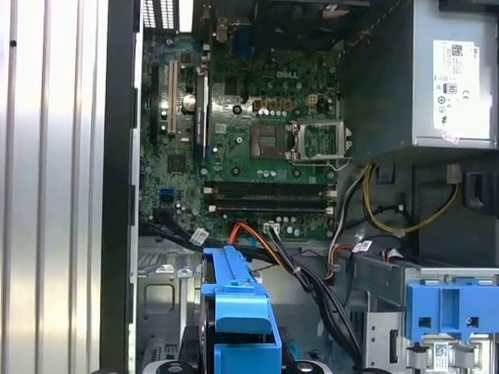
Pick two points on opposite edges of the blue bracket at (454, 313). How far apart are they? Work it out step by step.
True size ≈ 4.5 cm
Endpoints: (454, 281), (454, 336)
Size in pixels = 336 - 281 = 55 px
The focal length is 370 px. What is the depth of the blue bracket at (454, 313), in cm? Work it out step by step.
Depth = focal length × true size / size in pixels = 370 × 4.5 / 55 = 30.3 cm
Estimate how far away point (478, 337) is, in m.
0.31
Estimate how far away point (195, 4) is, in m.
0.38
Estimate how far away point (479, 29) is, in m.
0.32
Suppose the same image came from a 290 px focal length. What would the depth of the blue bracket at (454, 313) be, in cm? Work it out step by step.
Depth = focal length × true size / size in pixels = 290 × 4.5 / 55 = 23.7 cm
